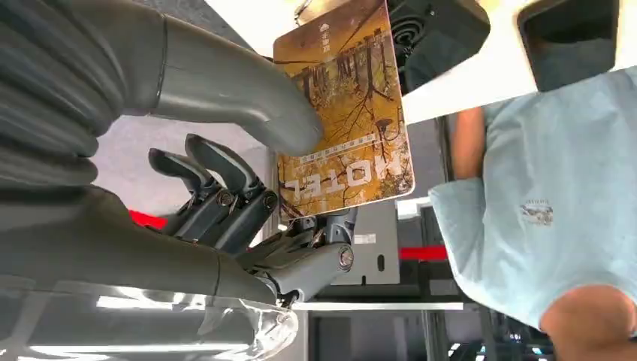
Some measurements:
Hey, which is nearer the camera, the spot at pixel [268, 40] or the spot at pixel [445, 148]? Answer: spot at pixel [268, 40]
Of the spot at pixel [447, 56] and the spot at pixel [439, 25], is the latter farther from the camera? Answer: No.
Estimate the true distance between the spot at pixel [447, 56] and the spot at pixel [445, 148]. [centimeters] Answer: 109.0
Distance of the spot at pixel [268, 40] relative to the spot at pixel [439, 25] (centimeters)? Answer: 18.5
